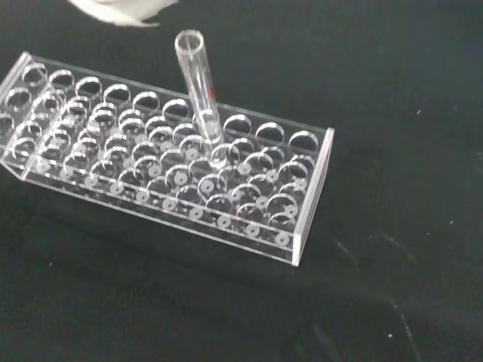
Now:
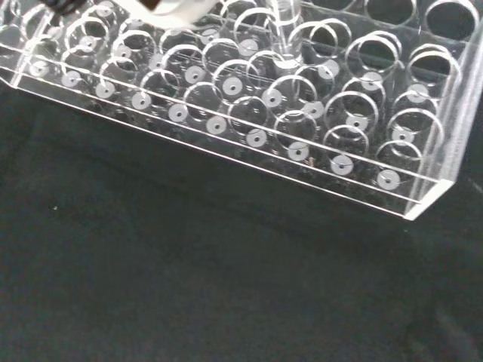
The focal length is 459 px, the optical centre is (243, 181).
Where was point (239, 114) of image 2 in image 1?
[183, 197]
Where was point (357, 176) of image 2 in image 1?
[262, 236]
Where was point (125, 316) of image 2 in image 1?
[101, 339]
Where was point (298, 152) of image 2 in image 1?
[224, 222]
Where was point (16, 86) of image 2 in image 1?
[24, 178]
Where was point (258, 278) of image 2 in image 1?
[196, 308]
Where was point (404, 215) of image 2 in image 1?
[291, 262]
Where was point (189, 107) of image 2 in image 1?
[150, 192]
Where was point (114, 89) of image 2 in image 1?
[97, 181]
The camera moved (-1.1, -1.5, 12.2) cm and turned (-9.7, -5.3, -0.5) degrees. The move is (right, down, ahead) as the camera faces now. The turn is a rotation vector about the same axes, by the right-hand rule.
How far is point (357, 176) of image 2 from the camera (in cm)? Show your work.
Same point in image 1: (262, 236)
Lens distortion: small
Without the rotation = (262, 236) rotated by (9.7, 5.3, 0.5) degrees = (305, 158)
Disparity in x = 305 − 357 = -52 px
Pixels from centre = 305 − 243 = 62 px
Depth = (focal length × move right − pixels from centre × move ahead) / disparity = (459 × (-1.1) − 62 × 12.2) / (-52) = (-504.9 − 756.4) / (-52) = -1261.3 / (-52) = 24.3 cm
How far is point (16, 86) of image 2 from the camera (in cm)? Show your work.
Same point in image 1: (24, 178)
Lens distortion: small
Without the rotation = (24, 178) rotated by (9.7, 5.3, 0.5) degrees = (72, 99)
Disparity in x = 72 − 16 = 56 px
Pixels from centre = 72 − 243 = -171 px
Depth = (focal length × move right − pixels from centre × move ahead) / disparity = (459 × (-1.1) − (-171) × 12.2) / 56 = (-504.9 − (-2086.2)) / 56 = 1581.3 / 56 = 28.2 cm
